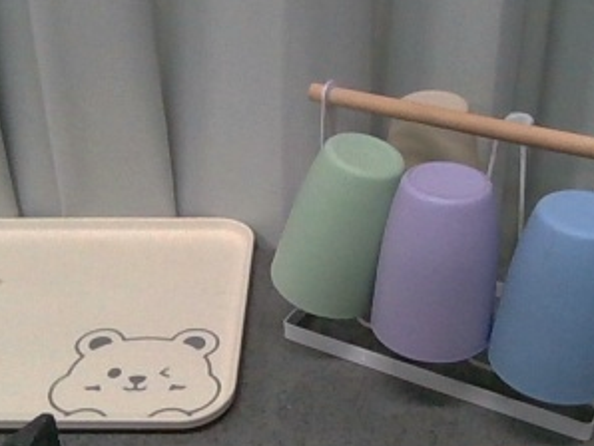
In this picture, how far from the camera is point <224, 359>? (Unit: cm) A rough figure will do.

56 cm.

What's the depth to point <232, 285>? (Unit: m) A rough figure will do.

0.65 m.

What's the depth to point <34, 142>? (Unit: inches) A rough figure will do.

28 in.

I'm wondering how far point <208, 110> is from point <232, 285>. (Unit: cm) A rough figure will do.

15 cm.

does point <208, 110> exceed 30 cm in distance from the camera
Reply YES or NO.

YES.

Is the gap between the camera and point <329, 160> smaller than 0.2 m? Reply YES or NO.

NO.

